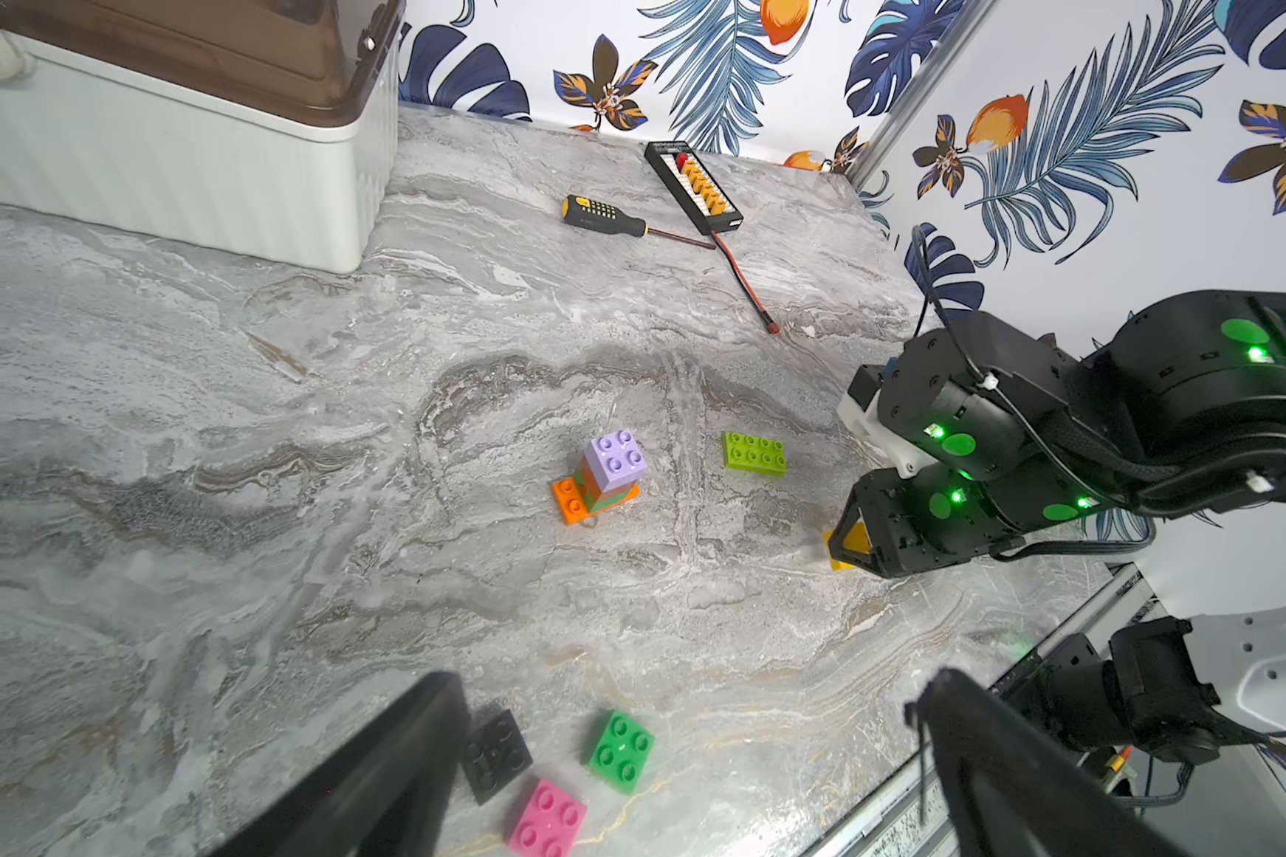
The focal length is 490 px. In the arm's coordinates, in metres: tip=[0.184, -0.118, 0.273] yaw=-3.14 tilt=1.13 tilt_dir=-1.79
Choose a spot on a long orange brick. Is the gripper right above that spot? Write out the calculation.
Long orange brick: pixel (569, 500)
Spot straight below the gripper: (516, 758)
Offset right in the picture ≈ 0.009 m
Offset up in the picture ≈ 0.156 m
Picture right, in the arm's axes = (cos(yaw), sin(yaw)) = (cos(-3.14), sin(-3.14)) = (-1.000, -0.002)
Picture up, in the arm's axes = (-sin(yaw), cos(yaw)) = (0.002, -1.000)
Move = offset right × picture right + offset up × picture up = 0.009 × (-1.000, -0.002) + 0.156 × (0.002, -1.000) = (-0.009, -0.156) m
New position = tip + move = (0.184, -0.118) + (-0.009, -0.156) = (0.175, -0.274) m
Length of the move = √((-0.009)² + (-0.156)²) = 0.156 m
Lined up (within 0.02 m)? 0.156 ≥ 0.02, so no
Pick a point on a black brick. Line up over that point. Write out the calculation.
Black brick: pixel (497, 755)
Spot straight below the gripper: (516, 758)
Offset right in the picture ≈ -0.011 m
Offset up in the picture ≈ 0.001 m
Picture right, in the arm's axes = (cos(yaw), sin(yaw)) = (cos(-3.14), sin(-3.14)) = (-1.000, -0.002)
Picture up, in the arm's axes = (-sin(yaw), cos(yaw)) = (0.002, -1.000)
Move = offset right × picture right + offset up × picture up = -0.011 × (-1.000, -0.002) + 0.001 × (0.002, -1.000) = (0.011, -0.001) m
New position = tip + move = (0.184, -0.118) + (0.011, -0.001) = (0.195, -0.119) m
Length of the move = √(0.011² + (-0.001)²) = 0.011 m
Lined up to begin with (within 0.02 m)? 0.011 < 0.02, so yes
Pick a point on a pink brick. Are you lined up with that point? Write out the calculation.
Pink brick: pixel (547, 827)
Spot straight below the gripper: (516, 758)
Offset right in the picture ≈ 0.023 m
Offset up in the picture ≈ -0.030 m
Picture right, in the arm's axes = (cos(yaw), sin(yaw)) = (cos(-3.14), sin(-3.14)) = (-1.000, -0.002)
Picture up, in the arm's axes = (-sin(yaw), cos(yaw)) = (0.002, -1.000)
Move = offset right × picture right + offset up × picture up = 0.023 × (-1.000, -0.002) + (-0.030) × (0.002, -1.000) = (-0.023, 0.030) m
New position = tip + move = (0.184, -0.118) + (-0.023, 0.030) = (0.161, -0.088) m
Length of the move = √((-0.023)² + 0.030²) = 0.038 m
Lined up (within 0.02 m)? 0.038 ≥ 0.02, so no
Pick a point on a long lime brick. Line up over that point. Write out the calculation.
Long lime brick: pixel (754, 452)
Spot straight below the gripper: (516, 758)
Offset right in the picture ≈ 0.172 m
Offset up in the picture ≈ 0.234 m
Picture right, in the arm's axes = (cos(yaw), sin(yaw)) = (cos(-3.14), sin(-3.14)) = (-1.000, -0.002)
Picture up, in the arm's axes = (-sin(yaw), cos(yaw)) = (0.002, -1.000)
Move = offset right × picture right + offset up × picture up = 0.172 × (-1.000, -0.002) + 0.234 × (0.002, -1.000) = (-0.172, -0.234) m
New position = tip + move = (0.184, -0.118) + (-0.172, -0.234) = (0.012, -0.352) m
Length of the move = √((-0.172)² + (-0.234)²) = 0.290 m
Lined up to begin with (within 0.02 m)? 0.290 ≥ 0.02, so no
